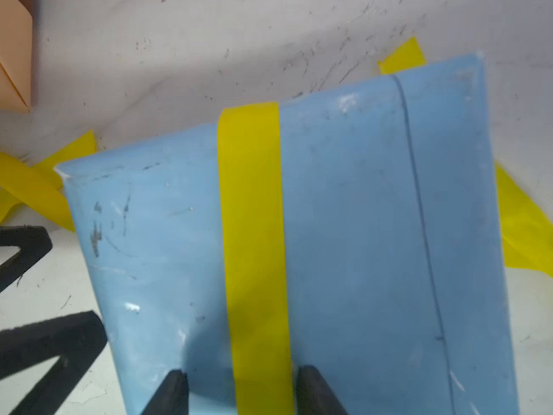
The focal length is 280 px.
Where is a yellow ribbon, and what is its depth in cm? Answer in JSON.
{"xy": [251, 237], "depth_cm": 8.8}
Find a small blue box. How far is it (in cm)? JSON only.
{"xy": [365, 237], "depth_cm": 8.4}
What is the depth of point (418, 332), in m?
0.085
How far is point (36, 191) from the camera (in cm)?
18.3
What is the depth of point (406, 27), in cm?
14.7
